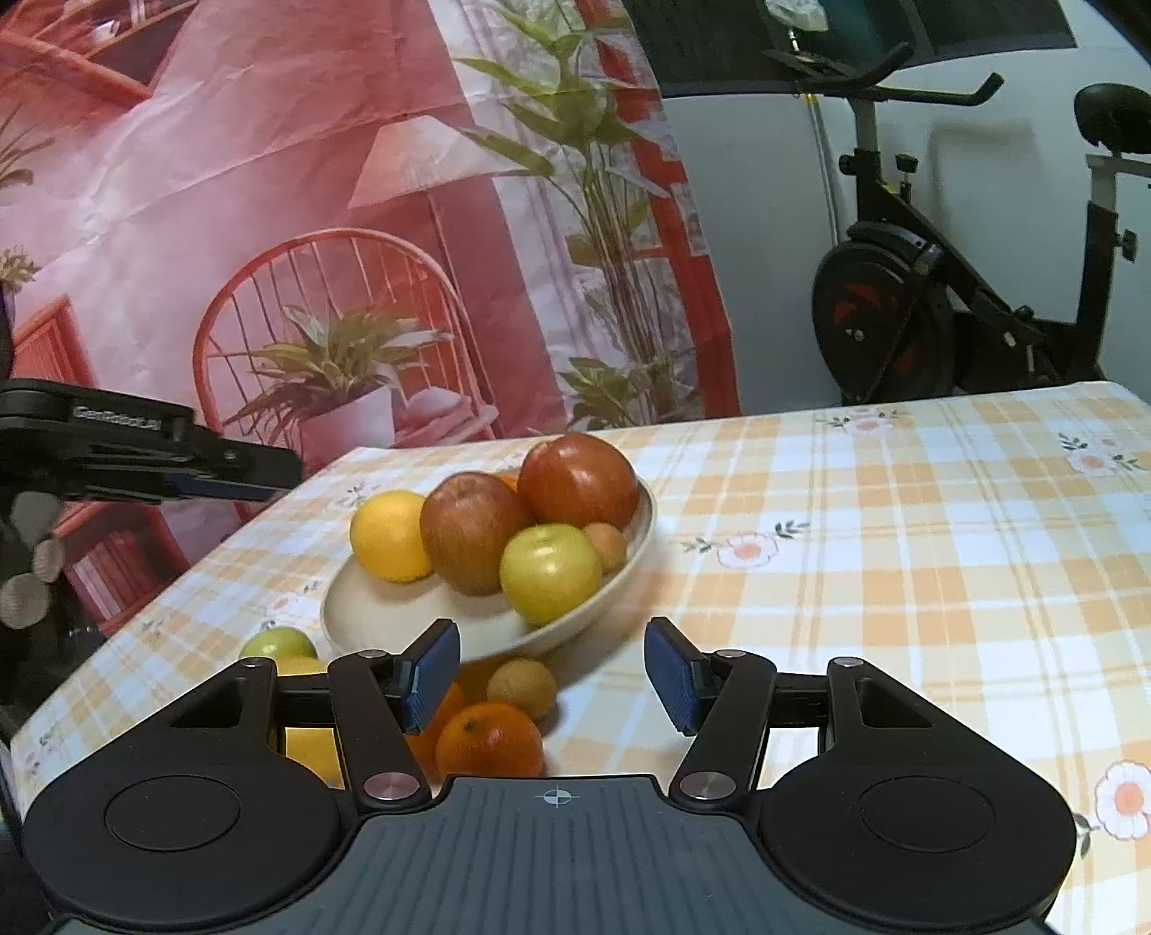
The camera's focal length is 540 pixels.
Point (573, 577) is 1.3 in above the work surface.
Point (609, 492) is 1.4 in above the work surface.
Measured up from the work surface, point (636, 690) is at 0.0 in.
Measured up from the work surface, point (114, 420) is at 6.6 in.
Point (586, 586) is 1.1 in above the work surface.
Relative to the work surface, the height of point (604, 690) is 0.0 in.
